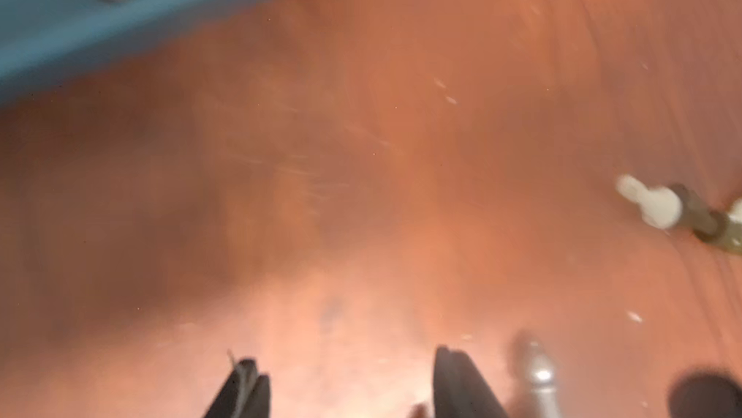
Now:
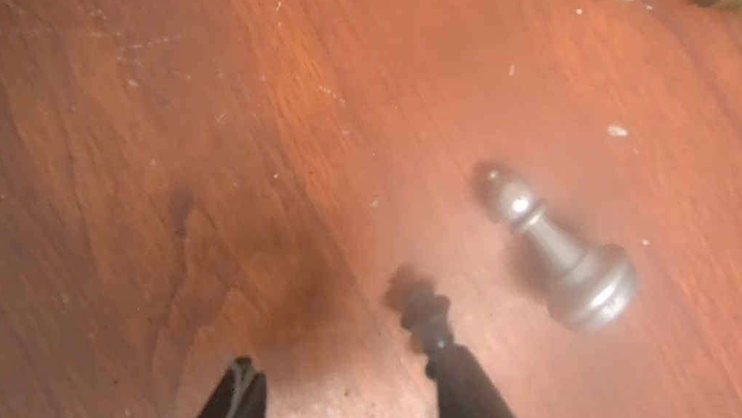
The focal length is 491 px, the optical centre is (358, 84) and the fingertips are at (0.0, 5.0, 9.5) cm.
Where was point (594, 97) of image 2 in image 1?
[623, 289]
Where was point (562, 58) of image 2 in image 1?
[605, 257]
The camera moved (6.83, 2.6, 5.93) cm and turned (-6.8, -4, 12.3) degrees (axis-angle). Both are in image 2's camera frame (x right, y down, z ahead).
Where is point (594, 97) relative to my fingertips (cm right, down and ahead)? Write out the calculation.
Match in image 1: (623, 289)
Lens distortion: small
With the camera's turn undone = (623, 289) rotated by (6.8, 4, -12.3) degrees = (691, 167)
Disparity in x = 691 − 594 = 97 px
Pixels from centre = 691 − 358 = 333 px
Depth = (focal length × move right − pixels from centre × move ahead) / disparity = (491 × 6.83 − 333 × 5.93) / 97 = (3353.53 − 1974.69) / 97 = 1378.84 / 97 = 14.2 cm
Right of the camera = (x − centre x) × depth / focal length = (594 − 358) × 14.2 / 491 = 6.8 cm
Down from the camera = (y − centre y) × depth / focal length = (97 − 84) × 14.2 / 491 = 0.4 cm
From the fingertips = (right, down, depth) − fingertips = (6.8, 0.4, 14.2) − (0.0, 5.0, 9.5) = (6.8, -4.6, 4.7) cm
Is that point where the fingertips would close? no
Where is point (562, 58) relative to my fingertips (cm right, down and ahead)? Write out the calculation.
Match in image 1: (605, 257)
Lens distortion: small
With the camera's turn undone = (605, 257) rotated by (6.8, 4, -12.3) degrees = (668, 140)
Disparity in x = 668 − 562 = 106 px
Pixels from centre = 668 − 358 = 310 px
Depth = (focal length × move right − pixels from centre × move ahead) / disparity = (491 × 6.83 − 310 × 5.93) / 106 = (3353.53 − 1838.3) / 106 = 1515.23 / 106 = 14.3 cm
Right of the camera = (x − centre x) × depth / focal length = (562 − 358) × 14.3 / 491 = 5.9 cm
Down from the camera = (y − centre y) × depth / focal length = (58 − 84) × 14.3 / 491 = -0.8 cm
From the fingertips = (right, down, depth) − fingertips = (5.9, -0.8, 14.3) − (0.0, 5.0, 9.5) = (5.9, -5.8, 4.8) cm
Is that point where the fingertips would close? no
